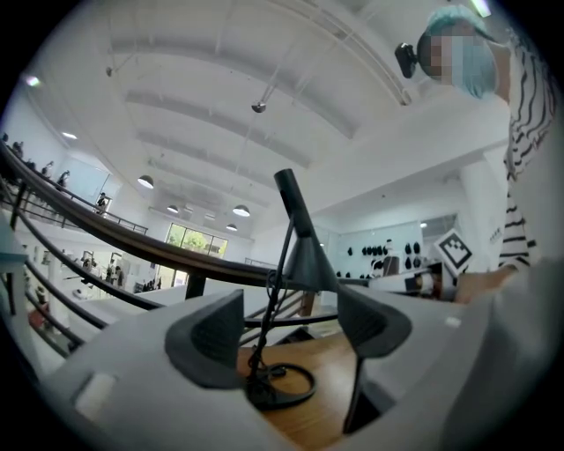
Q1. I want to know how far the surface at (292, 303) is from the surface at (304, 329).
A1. Somewhere around 0.51 m.

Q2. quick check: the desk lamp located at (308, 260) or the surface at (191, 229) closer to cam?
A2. the desk lamp located at (308, 260)

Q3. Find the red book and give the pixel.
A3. I don't see any red book in this image.

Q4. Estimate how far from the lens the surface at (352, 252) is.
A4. The camera is 4.06 m from the surface at (352, 252).

